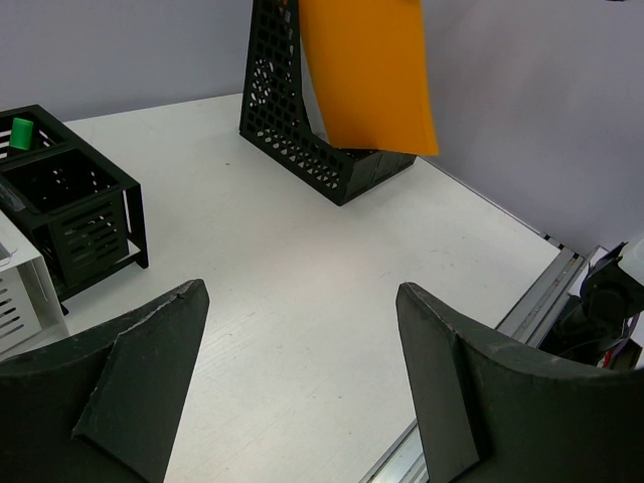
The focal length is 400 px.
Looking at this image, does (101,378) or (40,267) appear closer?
(101,378)

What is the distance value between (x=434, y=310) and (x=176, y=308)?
7.6 centimetres

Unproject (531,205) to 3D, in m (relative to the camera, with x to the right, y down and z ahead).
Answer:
(0.440, -0.080, 0.794)

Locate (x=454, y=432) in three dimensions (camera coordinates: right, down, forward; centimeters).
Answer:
(3.2, 4.2, 8.8)

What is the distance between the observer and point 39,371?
0.065 m

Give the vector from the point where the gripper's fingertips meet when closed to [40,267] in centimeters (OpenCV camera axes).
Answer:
(-21.9, 0.1, 17.1)

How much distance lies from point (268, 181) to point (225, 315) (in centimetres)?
27.8

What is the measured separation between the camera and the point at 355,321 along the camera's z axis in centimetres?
50.0

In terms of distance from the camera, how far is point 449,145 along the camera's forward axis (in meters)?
0.866

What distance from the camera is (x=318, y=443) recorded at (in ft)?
1.262

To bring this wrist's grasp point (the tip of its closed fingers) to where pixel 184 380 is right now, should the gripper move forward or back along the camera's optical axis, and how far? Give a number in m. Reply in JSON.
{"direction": "back", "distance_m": 0.021}

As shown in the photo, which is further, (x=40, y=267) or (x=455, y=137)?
(x=455, y=137)

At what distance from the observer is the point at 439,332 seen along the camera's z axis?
98 millimetres

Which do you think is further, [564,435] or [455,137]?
[455,137]

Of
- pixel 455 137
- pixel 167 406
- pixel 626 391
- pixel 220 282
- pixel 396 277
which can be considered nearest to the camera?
pixel 626 391

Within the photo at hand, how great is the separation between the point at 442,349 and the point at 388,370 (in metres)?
0.387

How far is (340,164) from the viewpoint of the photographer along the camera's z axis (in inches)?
24.50

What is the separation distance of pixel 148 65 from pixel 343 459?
2.348 feet

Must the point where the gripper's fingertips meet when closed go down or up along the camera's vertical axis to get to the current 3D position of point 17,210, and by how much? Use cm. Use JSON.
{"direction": "up", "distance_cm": 4.7}

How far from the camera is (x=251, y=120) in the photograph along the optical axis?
71.9 centimetres

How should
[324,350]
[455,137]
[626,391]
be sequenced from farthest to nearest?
1. [455,137]
2. [324,350]
3. [626,391]

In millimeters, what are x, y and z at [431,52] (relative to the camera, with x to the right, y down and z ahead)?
(244, -402, 819)

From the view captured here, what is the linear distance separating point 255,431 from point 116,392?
1.080 ft

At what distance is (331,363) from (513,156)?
595 millimetres

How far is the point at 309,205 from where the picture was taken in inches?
25.40

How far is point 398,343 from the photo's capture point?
49.1 cm

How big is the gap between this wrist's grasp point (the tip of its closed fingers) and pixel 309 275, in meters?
0.388
